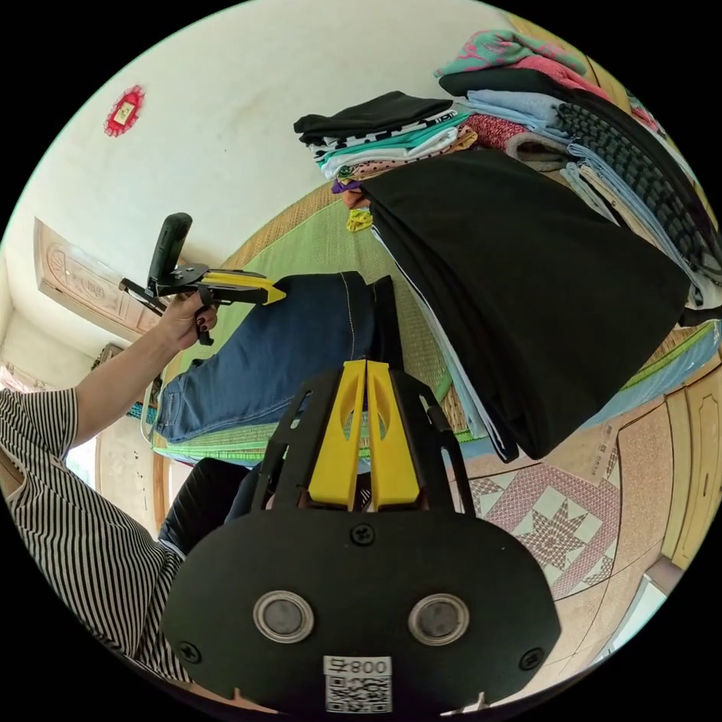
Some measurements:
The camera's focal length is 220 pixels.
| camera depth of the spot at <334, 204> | 79 centimetres. |
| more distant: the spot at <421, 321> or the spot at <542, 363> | The spot at <421, 321>. |
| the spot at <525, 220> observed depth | 22 centimetres. |
